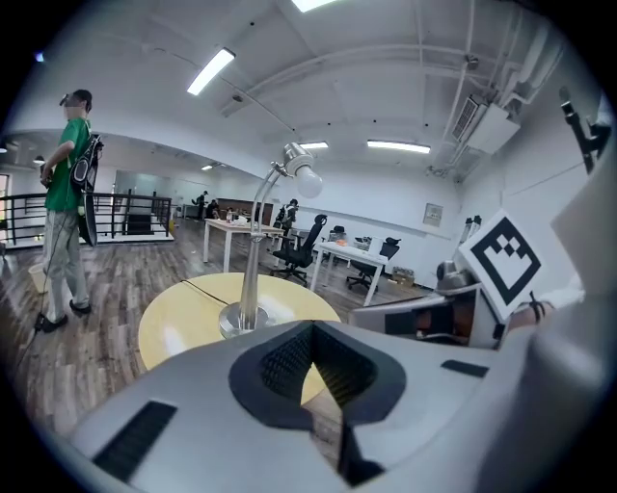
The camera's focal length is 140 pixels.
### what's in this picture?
A fisheye view past a grey gripper of a round yellow table with a desk lamp on it, in a large room with desks, office chairs and a person in a green shirt.

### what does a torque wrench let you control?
How tightly a bolt is fastened

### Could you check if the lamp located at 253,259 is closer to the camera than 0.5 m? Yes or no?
Yes

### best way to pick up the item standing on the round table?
Grip the metal stem, avoid the bulb

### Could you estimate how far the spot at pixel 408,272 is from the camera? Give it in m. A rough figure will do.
Approximately 3.5 m

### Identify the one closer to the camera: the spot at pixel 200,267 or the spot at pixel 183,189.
The spot at pixel 200,267

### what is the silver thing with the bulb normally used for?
It's used to light up a desk or work area.

